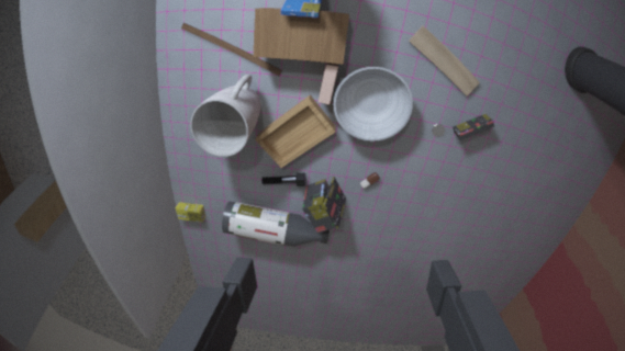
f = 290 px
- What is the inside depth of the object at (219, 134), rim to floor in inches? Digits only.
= 4
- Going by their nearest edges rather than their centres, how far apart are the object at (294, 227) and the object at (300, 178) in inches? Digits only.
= 2
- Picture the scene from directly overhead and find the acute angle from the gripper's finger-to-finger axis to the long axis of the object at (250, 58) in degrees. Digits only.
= 33
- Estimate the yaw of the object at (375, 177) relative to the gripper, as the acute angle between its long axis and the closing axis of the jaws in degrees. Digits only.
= 41
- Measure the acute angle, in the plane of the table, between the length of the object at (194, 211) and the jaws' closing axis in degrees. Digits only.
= 7
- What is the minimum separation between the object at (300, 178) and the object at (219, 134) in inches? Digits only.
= 4
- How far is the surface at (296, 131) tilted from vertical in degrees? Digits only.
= 90
